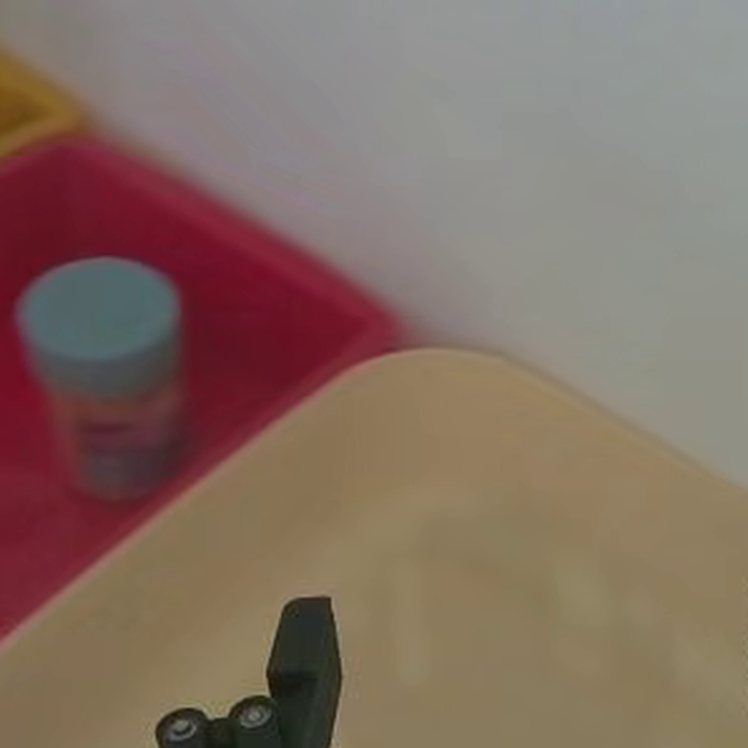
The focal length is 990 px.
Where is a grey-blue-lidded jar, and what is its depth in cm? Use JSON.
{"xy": [96, 322], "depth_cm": 31.7}
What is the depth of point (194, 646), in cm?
32.4
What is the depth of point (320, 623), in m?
0.166
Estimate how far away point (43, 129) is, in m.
0.402
